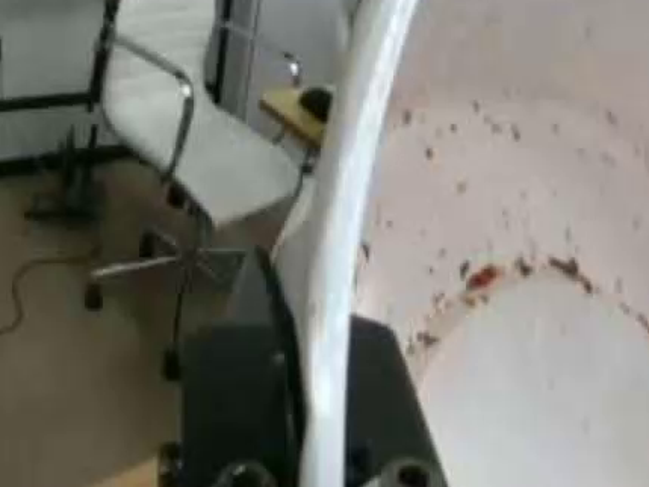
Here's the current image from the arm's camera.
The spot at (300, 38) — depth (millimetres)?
approx. 3450 mm
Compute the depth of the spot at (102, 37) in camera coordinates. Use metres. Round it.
approx. 2.17 m
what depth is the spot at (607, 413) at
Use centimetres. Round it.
approx. 23 cm
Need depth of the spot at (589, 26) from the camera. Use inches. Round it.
approx. 8 in
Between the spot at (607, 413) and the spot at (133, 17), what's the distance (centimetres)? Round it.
approx. 221 cm
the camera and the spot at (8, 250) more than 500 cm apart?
no
